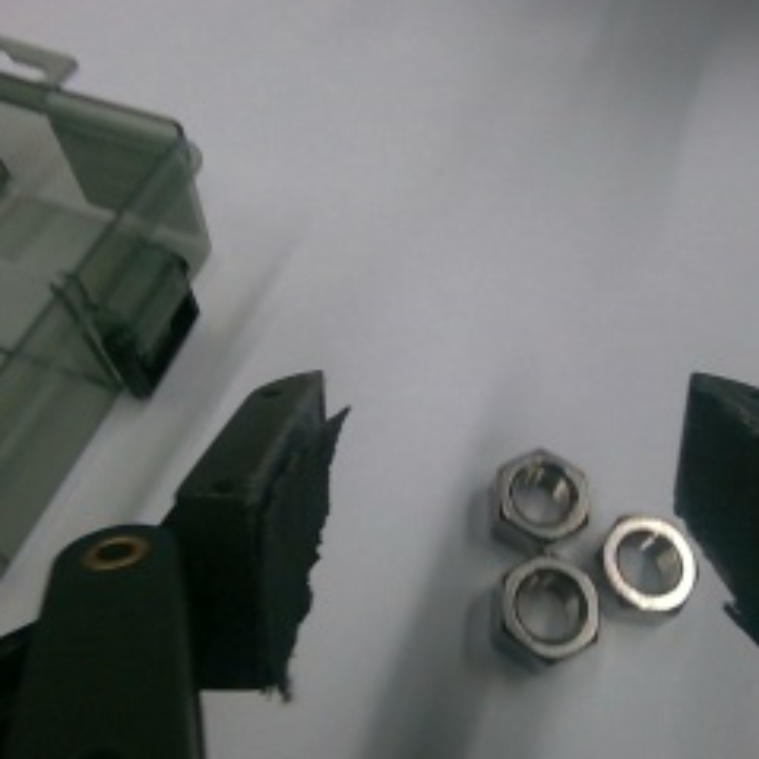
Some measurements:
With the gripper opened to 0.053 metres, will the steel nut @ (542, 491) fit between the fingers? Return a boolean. True
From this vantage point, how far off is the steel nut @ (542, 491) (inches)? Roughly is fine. 6
